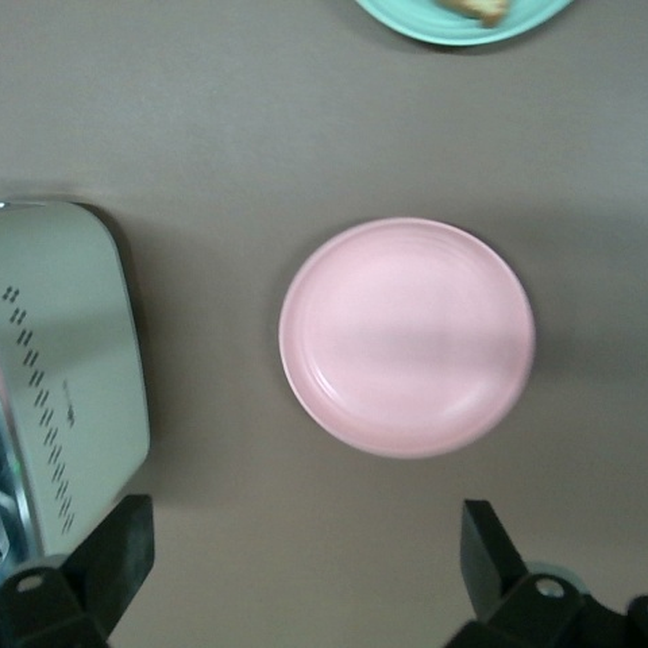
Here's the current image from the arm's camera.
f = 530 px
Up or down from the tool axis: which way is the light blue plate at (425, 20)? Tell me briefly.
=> You'd move up.
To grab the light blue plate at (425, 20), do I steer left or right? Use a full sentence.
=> Relative to my fingers, the light blue plate at (425, 20) is on my right.
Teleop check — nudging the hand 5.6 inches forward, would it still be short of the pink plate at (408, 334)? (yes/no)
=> yes
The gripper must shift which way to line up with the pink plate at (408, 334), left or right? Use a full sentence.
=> From the hand's current position, the pink plate at (408, 334) is to the right.
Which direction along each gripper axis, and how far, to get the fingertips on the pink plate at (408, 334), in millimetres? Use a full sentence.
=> You'd move 65 millimetres to the right, 35 millimetres up and 271 millimetres forward.
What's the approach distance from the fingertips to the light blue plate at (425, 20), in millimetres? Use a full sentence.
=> Measured along the approach axis, the fingertips are short of the light blue plate at (425, 20) by 218 millimetres.
